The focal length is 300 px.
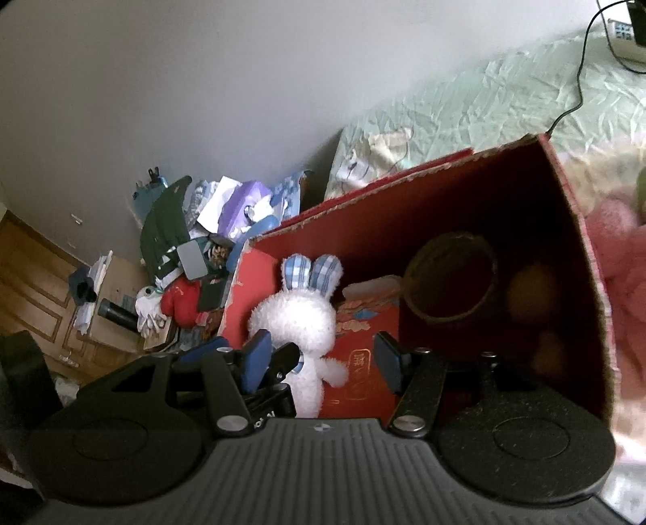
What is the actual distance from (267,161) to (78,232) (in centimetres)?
148.8

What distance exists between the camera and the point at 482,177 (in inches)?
7.08

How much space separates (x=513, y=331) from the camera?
0.178 metres

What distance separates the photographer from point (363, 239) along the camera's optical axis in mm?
269

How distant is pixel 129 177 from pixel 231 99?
56.5cm

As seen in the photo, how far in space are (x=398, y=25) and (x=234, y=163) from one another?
0.547 metres

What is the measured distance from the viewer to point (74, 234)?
139.8 centimetres

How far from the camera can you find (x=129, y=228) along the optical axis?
3.851 ft

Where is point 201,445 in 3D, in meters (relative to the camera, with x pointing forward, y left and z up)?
(0.046, 0.023, -0.035)

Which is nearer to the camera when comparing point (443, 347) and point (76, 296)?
point (443, 347)

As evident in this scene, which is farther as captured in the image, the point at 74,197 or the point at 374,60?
the point at 74,197

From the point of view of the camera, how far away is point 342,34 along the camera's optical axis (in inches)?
16.75

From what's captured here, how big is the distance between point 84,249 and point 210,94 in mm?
1735

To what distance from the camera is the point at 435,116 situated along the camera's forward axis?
0.421 metres

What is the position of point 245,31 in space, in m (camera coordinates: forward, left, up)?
(0.433, 0.151, 0.439)

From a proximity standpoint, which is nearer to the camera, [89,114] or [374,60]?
[374,60]

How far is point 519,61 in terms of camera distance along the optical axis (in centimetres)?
34.2

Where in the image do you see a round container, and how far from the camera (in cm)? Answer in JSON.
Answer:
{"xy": [450, 278], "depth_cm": 23.0}
